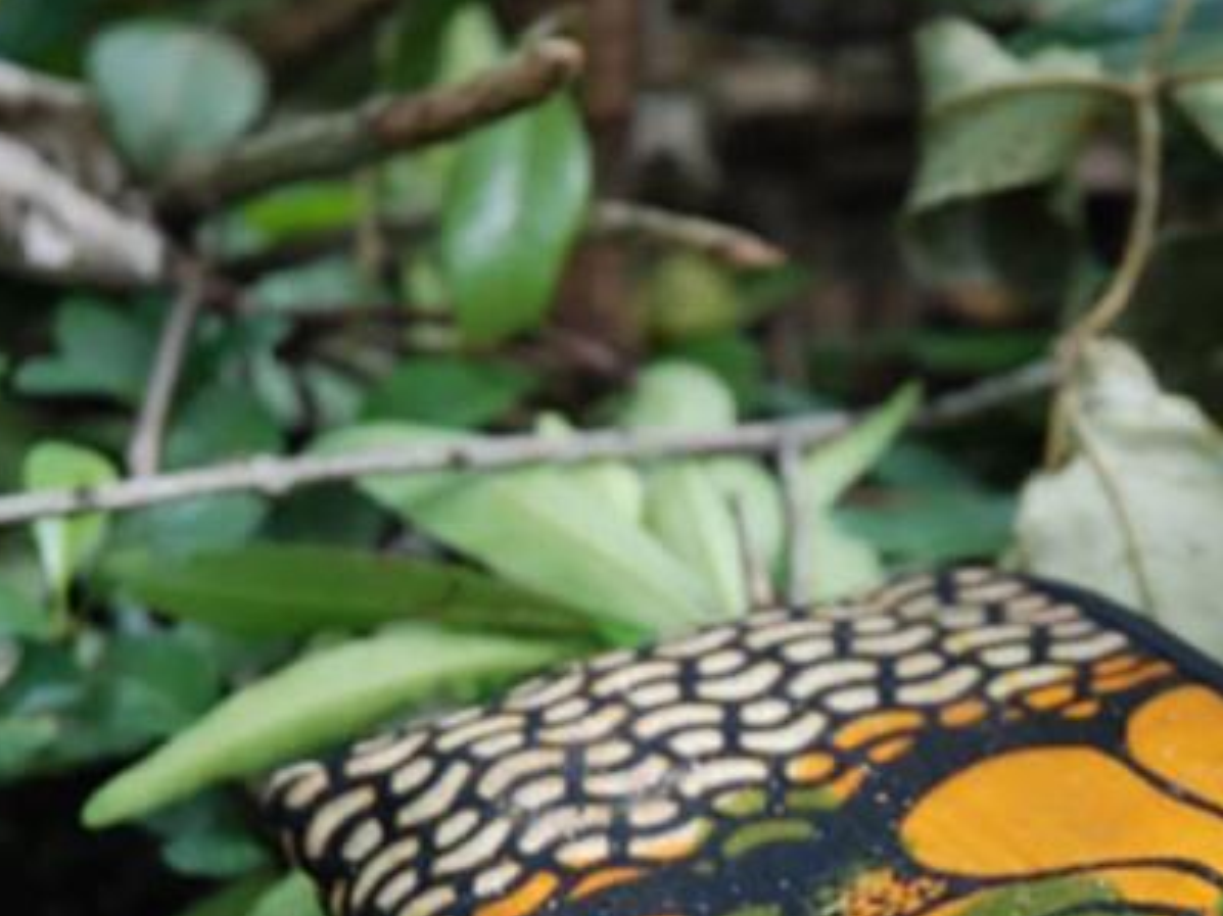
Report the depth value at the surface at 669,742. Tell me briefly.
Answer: Around 29.5 in.
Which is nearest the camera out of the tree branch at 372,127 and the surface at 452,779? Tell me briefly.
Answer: Should be the surface at 452,779.
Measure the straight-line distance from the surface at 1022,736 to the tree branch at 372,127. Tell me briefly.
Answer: Best guess: 10.6 in.
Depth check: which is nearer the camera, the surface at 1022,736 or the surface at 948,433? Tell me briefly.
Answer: That would be the surface at 1022,736.
